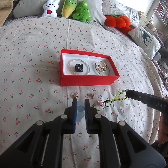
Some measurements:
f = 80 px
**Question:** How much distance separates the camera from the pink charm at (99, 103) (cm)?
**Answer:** 22.9 cm

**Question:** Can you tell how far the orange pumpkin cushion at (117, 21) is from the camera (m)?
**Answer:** 0.581 m

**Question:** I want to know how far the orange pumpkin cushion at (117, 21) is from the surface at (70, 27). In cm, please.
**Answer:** 59.0 cm

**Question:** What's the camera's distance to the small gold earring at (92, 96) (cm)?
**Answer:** 23.3 cm

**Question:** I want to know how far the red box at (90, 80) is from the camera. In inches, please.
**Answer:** 8.6 in

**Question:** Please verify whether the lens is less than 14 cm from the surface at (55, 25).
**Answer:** No

